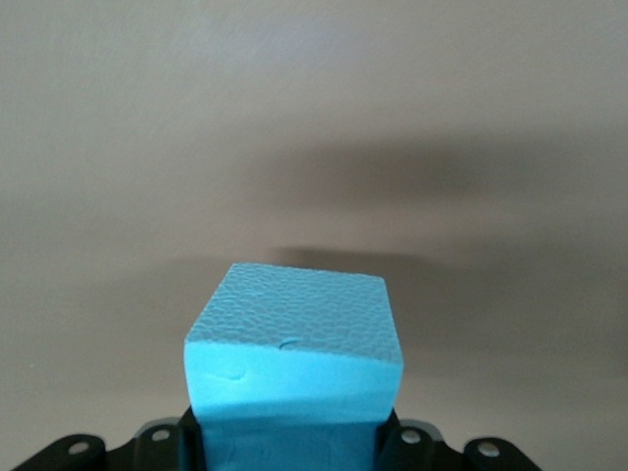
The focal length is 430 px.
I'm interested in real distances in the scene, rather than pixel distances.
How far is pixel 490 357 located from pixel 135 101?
0.23m

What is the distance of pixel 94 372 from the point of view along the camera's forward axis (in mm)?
254

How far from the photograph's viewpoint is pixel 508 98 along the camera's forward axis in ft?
0.63

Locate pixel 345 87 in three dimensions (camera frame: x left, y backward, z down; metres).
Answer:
(-0.014, -0.196, -0.068)

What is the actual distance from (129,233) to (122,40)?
0.09 meters

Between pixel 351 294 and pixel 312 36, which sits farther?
pixel 312 36

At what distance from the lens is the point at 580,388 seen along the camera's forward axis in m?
0.24

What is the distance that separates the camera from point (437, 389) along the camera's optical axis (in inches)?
9.60

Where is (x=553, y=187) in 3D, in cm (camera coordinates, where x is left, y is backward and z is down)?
(-11.7, -20.3, -2.4)

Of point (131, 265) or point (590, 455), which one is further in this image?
point (590, 455)

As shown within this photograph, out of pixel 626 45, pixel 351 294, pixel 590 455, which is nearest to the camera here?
pixel 351 294

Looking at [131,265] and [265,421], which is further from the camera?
[131,265]

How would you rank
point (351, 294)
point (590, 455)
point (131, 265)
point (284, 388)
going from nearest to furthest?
1. point (284, 388)
2. point (351, 294)
3. point (131, 265)
4. point (590, 455)

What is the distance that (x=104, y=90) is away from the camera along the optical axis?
0.20 meters

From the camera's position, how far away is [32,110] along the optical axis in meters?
0.21

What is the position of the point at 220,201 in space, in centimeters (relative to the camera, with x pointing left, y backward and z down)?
(4.7, -21.7, -1.7)

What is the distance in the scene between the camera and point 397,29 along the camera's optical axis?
187 mm

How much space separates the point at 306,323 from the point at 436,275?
11.2cm

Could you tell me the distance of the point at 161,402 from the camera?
0.845 ft

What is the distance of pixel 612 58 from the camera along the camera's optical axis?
184 millimetres

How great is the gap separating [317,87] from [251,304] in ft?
0.36

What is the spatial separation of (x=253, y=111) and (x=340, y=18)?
57 millimetres

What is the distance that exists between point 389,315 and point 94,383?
0.671ft
